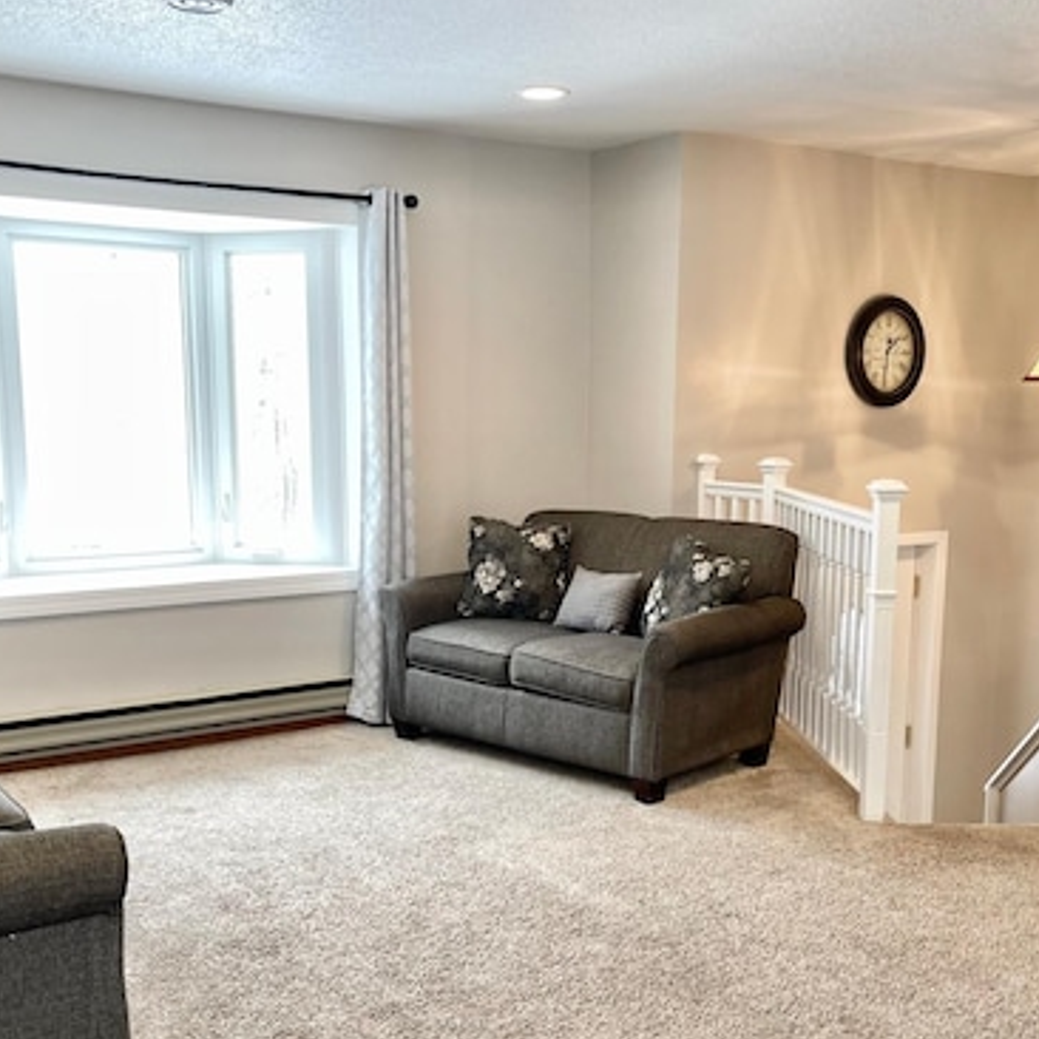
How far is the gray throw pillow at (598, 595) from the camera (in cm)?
500.0
